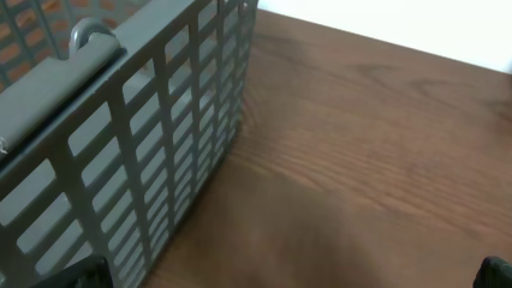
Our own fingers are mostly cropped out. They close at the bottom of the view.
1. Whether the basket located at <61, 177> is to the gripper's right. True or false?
false
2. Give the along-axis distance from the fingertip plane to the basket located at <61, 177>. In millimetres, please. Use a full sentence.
The approach depth from the fingertips to the basket located at <61, 177> is about 64 mm.
